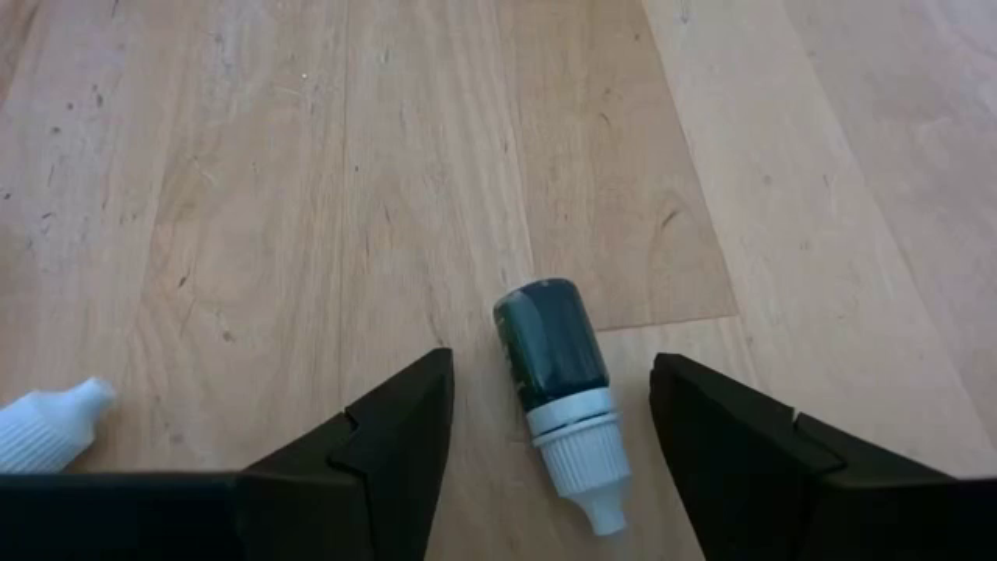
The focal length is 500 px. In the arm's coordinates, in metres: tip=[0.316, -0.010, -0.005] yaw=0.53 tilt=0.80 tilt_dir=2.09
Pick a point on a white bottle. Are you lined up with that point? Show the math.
White bottle: at (47, 421)
Going straight down, the gripper lands at: (549, 368)
Error right in the image: about -0.097 m
Error up in the image: about -0.014 m
Image right, in the arm's axes = (cos(yaw), sin(yaw)) = (cos(0.53), sin(0.53)) = (0.863, 0.506)
Image up, in the arm's axes = (-sin(yaw), cos(yaw)) = (-0.506, 0.863)
Move = error right * image right + error up * image up = -0.097 * (0.863, 0.506) + (-0.014) * (-0.506, 0.863) = (-0.077, -0.061) m
Target = tip + move = (0.316, -0.010) + (-0.077, -0.061) = (0.239, -0.071) m
Distance to move = sqrt((-0.077)^2 + (-0.061)^2) = 0.098 m
Lined up (within 0.02 m)? 0.098 >= 0.02, so no
